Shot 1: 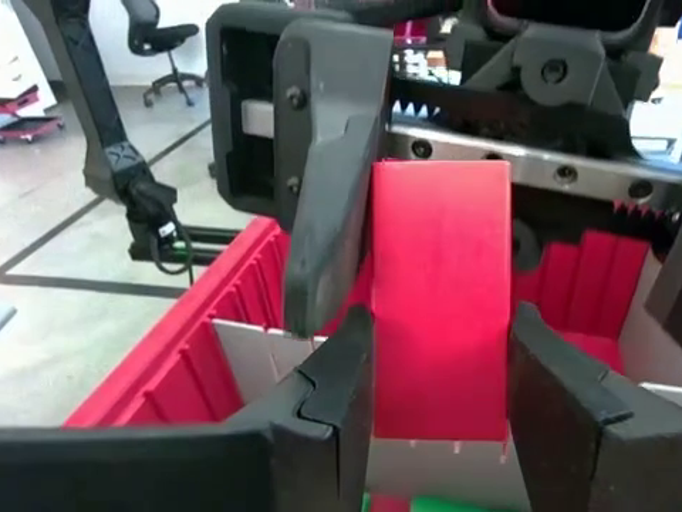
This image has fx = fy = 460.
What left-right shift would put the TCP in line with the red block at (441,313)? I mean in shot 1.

It comes to 0.2cm left.

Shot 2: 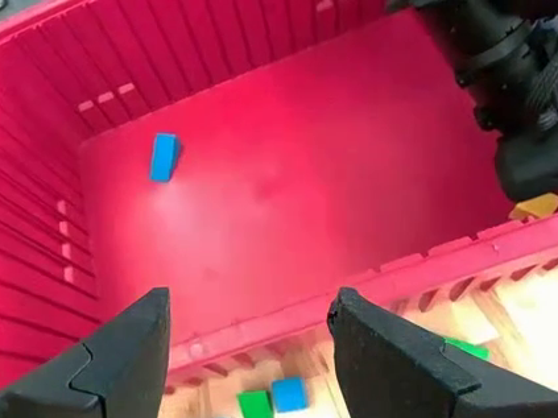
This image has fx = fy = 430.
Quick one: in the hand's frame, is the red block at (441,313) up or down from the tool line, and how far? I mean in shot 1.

Approximately 0.7cm up.

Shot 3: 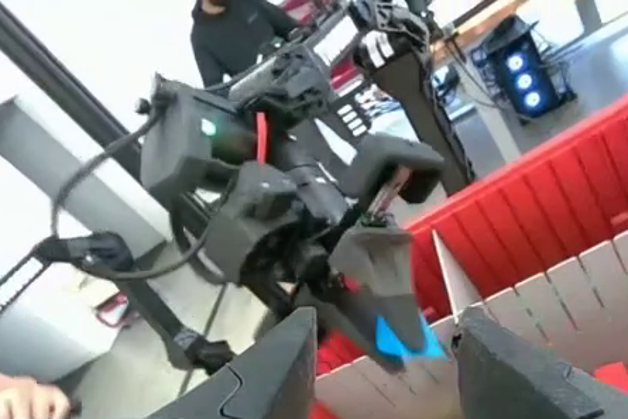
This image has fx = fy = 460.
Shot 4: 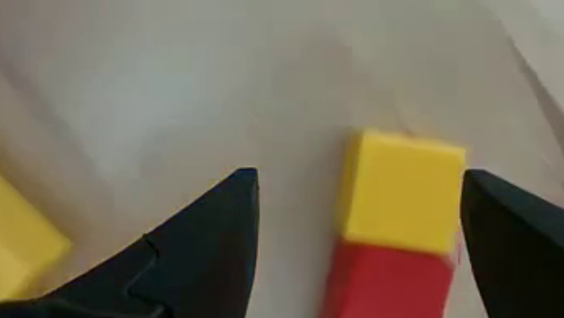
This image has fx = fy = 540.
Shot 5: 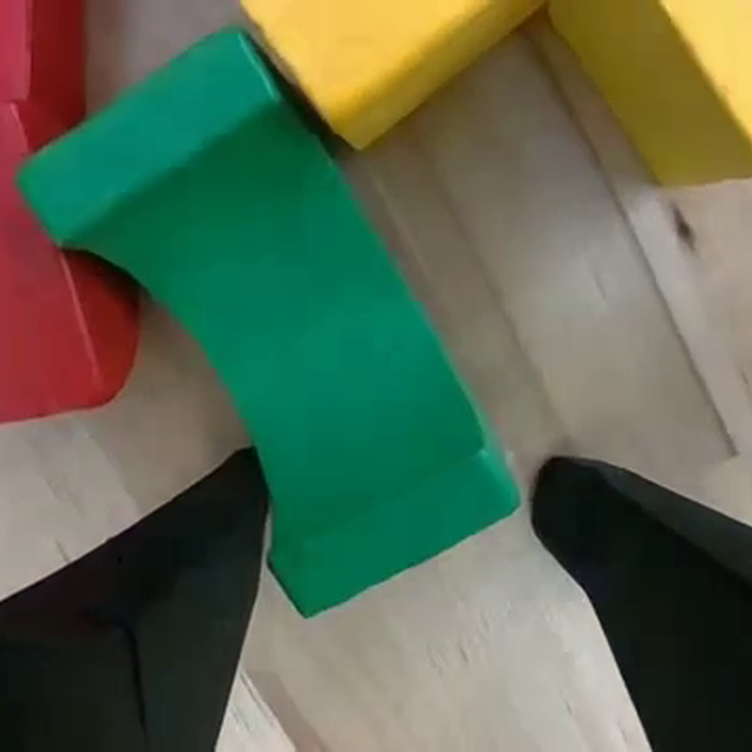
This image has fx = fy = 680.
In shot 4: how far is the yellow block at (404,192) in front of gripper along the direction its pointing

I'd say 4.0cm.

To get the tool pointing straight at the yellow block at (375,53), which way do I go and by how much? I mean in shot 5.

Slide 1.0cm left and 6.2cm up.

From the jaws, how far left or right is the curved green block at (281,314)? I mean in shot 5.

2.2cm left or so.

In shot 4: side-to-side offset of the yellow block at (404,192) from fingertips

About 1.3cm right.

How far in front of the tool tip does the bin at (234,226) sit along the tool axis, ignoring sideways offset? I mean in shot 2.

Roughly 41.0cm ahead of the tips.

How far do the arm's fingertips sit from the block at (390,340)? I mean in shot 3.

The block at (390,340) is 17.9cm away.

